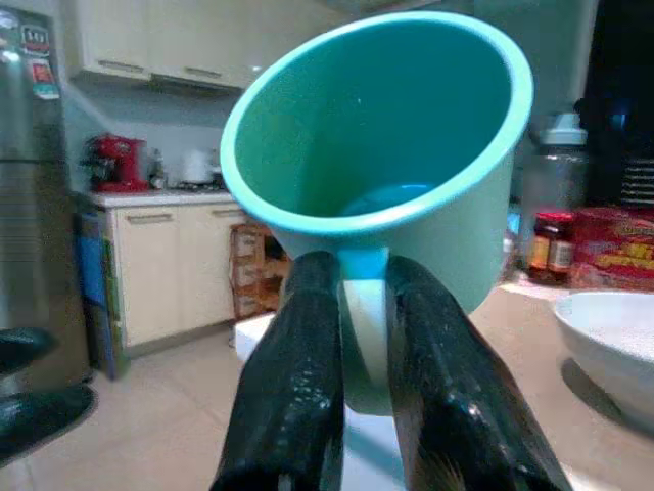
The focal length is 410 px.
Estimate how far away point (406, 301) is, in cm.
7.3
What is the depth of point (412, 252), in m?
0.10
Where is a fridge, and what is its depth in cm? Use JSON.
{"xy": [24, 30], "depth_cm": 109.2}
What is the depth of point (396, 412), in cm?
8.0
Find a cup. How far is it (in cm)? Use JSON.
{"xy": [369, 145], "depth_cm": 16.2}
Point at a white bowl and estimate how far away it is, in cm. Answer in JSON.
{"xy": [607, 326], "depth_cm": 33.0}
